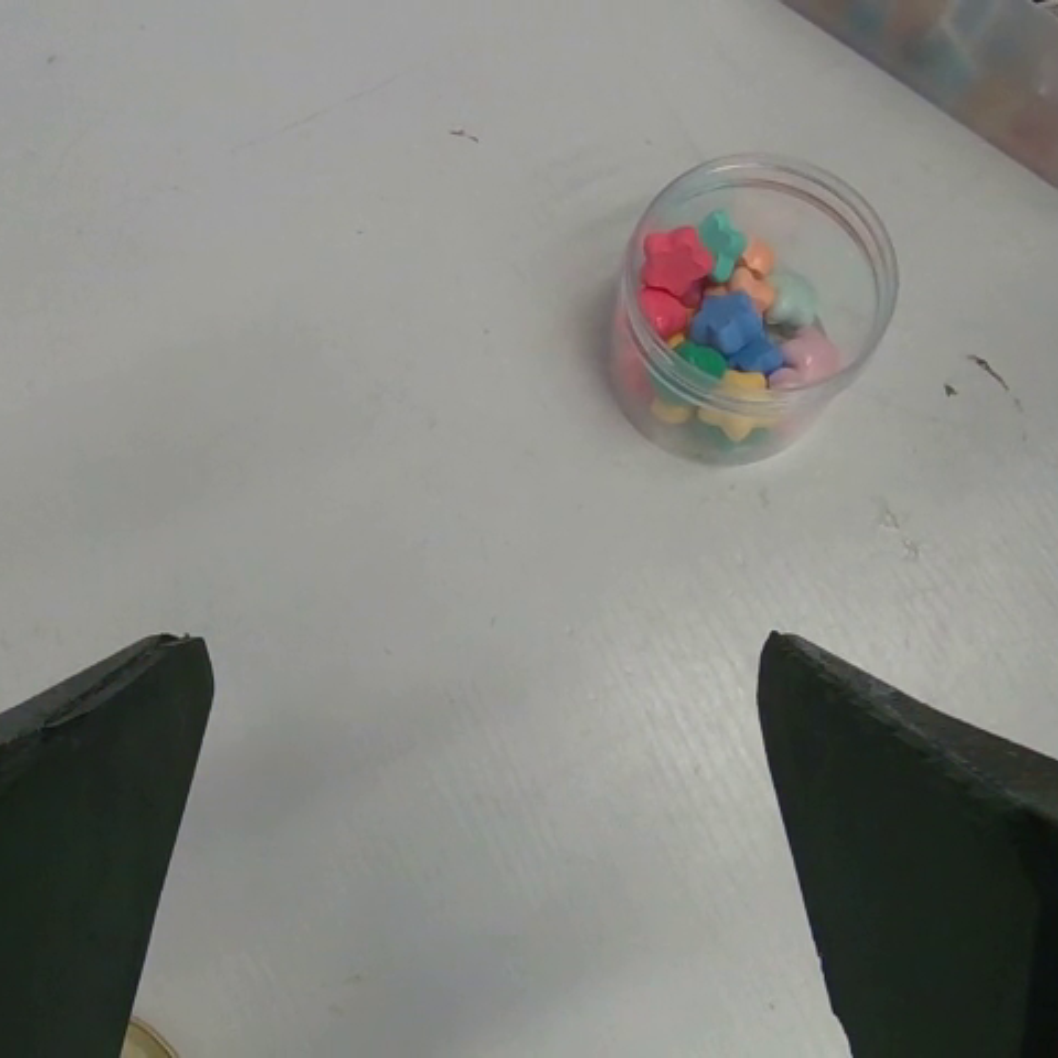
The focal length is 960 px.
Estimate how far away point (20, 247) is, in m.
0.378
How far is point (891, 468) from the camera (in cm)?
33.4
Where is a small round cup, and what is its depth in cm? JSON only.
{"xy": [794, 208], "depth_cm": 30.5}
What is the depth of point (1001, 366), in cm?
34.0
